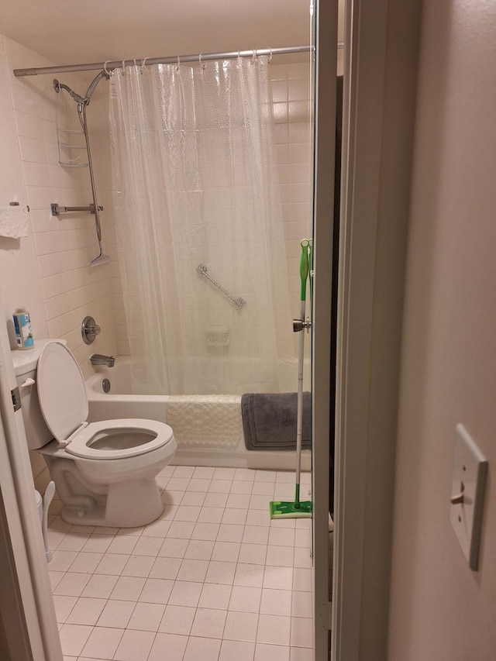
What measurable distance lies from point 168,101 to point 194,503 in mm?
2085

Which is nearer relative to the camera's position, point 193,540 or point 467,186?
point 467,186

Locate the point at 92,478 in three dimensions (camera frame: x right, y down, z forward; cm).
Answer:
(-71, 68, 212)

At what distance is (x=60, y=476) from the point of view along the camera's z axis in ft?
7.36

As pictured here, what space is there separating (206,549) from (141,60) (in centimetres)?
239

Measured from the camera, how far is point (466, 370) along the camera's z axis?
46 centimetres

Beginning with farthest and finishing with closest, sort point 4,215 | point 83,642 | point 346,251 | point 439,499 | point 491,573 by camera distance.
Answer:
point 4,215
point 83,642
point 346,251
point 439,499
point 491,573

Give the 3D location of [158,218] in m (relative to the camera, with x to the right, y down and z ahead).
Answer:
(-0.50, -0.62, 2.57)

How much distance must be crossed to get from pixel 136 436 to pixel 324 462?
1.57 metres

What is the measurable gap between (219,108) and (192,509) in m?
2.06

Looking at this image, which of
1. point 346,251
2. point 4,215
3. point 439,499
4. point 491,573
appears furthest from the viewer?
point 4,215

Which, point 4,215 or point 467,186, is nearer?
point 467,186

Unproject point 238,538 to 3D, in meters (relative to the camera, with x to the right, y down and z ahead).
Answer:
(-0.04, 0.94, 2.10)

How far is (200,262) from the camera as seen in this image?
2.63 meters

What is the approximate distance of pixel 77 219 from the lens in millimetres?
2832

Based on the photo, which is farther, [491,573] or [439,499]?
[439,499]

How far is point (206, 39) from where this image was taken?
2.35 meters

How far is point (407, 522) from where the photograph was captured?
0.69m

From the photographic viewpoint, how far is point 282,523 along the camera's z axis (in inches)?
86.6

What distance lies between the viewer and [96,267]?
305 centimetres

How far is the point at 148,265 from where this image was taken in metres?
2.64

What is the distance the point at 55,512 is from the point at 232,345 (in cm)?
128

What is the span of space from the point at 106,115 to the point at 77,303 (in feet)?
3.93
